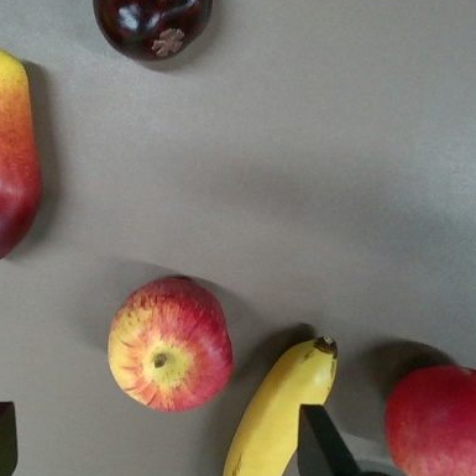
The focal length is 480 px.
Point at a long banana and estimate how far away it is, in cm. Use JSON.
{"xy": [299, 378], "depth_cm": 29.1}
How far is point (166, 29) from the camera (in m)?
0.234
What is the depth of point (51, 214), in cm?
30.9
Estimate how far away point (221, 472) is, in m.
0.349
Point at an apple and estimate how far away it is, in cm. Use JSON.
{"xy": [171, 348], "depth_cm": 26.0}
